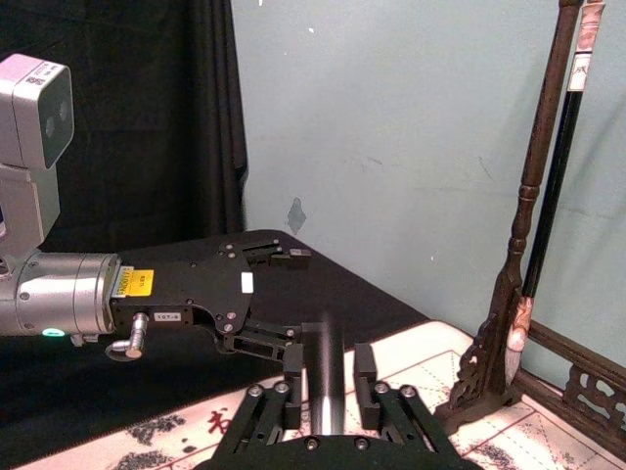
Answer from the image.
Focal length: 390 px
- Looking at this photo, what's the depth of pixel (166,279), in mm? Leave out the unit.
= 275
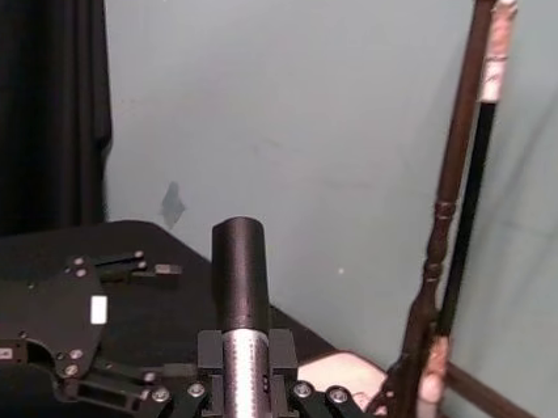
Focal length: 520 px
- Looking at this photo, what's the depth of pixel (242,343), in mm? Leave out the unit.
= 158
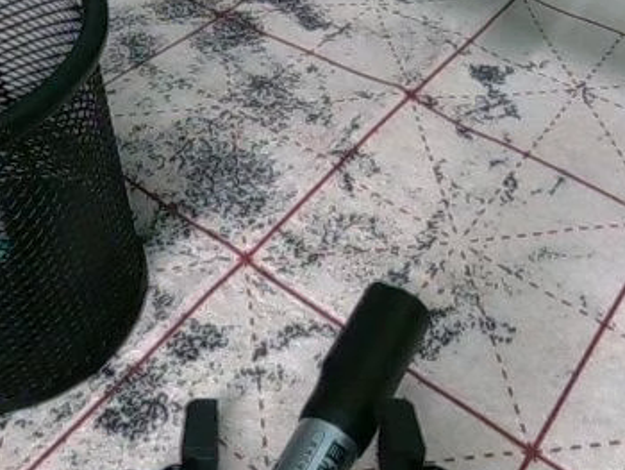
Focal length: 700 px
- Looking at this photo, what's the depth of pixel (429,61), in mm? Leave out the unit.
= 296
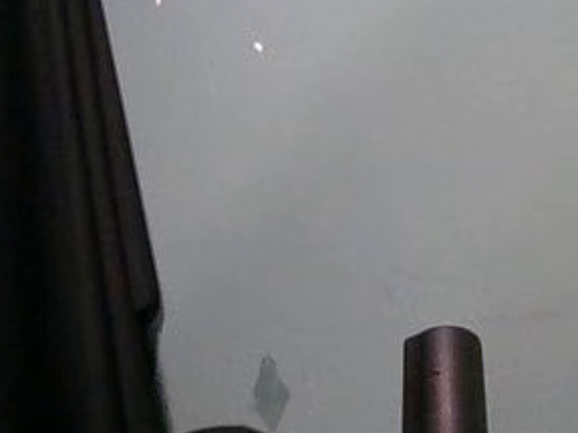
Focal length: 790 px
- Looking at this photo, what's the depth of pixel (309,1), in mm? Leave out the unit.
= 663
